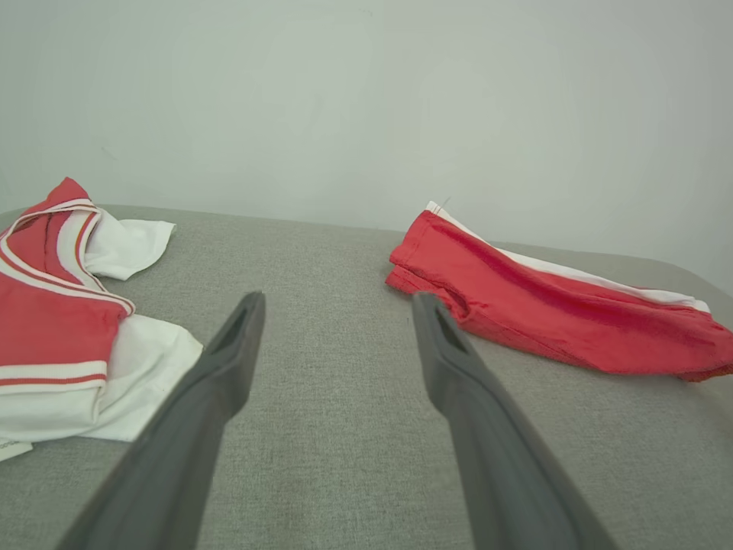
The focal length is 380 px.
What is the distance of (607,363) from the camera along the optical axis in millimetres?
314

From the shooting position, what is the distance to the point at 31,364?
17.5 centimetres

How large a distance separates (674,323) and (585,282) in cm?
8.4

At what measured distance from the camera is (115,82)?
0.48 metres

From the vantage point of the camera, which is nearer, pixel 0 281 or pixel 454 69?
pixel 0 281

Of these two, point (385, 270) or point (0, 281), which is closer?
point (0, 281)

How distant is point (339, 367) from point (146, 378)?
0.12 m

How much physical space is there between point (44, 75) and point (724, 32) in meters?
1.09

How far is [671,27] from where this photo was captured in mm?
613

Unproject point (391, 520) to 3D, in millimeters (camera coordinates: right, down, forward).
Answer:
(12, 128, 196)

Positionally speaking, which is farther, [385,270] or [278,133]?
[278,133]

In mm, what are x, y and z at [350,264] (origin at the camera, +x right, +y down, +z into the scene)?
(-18, -11, 382)

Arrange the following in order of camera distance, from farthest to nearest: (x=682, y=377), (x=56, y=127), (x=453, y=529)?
(x=56, y=127) > (x=682, y=377) > (x=453, y=529)

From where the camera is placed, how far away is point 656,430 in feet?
0.95

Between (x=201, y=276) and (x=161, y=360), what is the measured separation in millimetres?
110

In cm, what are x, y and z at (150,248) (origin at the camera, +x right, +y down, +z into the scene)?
(-20.1, -2.4, 32.6)

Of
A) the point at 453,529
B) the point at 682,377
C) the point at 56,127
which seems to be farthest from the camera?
the point at 56,127

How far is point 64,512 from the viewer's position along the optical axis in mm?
158

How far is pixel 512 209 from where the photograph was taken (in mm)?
739

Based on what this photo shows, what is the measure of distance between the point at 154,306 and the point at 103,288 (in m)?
0.04

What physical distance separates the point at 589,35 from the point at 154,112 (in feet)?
2.25

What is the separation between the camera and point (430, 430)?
0.24 m

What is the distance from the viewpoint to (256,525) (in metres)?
0.18
